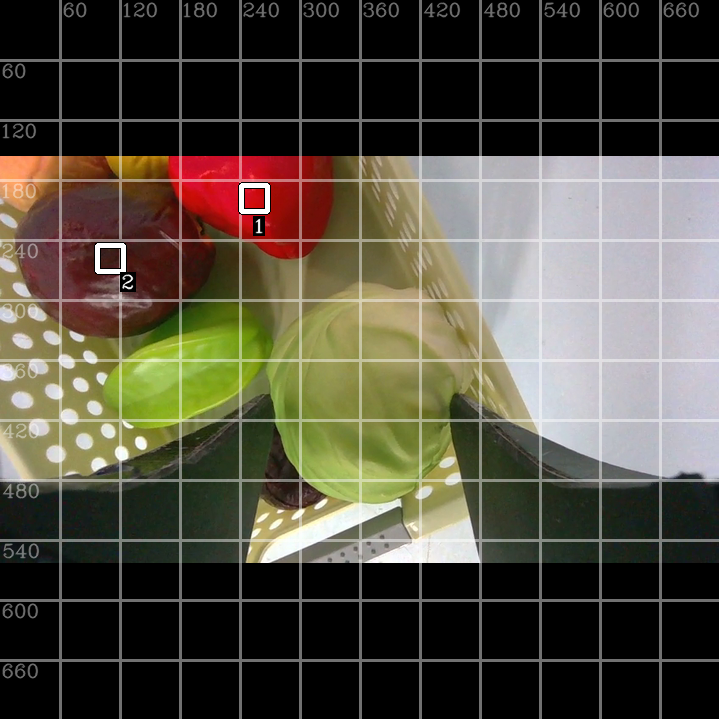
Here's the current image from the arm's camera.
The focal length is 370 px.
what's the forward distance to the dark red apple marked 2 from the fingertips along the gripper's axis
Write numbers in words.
Six centimetres.

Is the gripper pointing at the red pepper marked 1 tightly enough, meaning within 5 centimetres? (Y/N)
N.

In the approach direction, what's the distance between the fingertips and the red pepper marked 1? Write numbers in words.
Seven centimetres.

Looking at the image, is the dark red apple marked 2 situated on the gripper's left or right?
Left.

